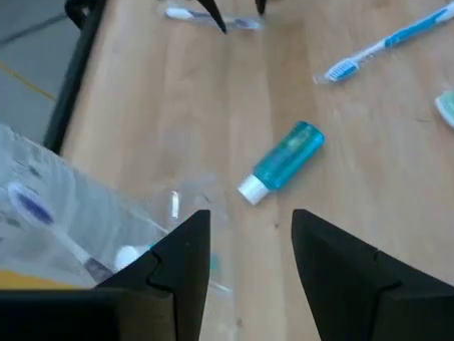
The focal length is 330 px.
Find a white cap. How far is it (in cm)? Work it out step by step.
Location: (253, 189)
Endpoints: (244, 180), (262, 198)
Span in pixels = √((262 − 244)² + (198 − 180)²) = 25 px
True span ≈ 2.3 cm
Depth = focal length × true span / span in pixels = 330 × 2.3 / 25 = 30.4 cm
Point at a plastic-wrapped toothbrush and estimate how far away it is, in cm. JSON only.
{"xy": [179, 13], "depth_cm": 49.3}
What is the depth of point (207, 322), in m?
0.271
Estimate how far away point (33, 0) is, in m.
3.107
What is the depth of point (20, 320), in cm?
3.6
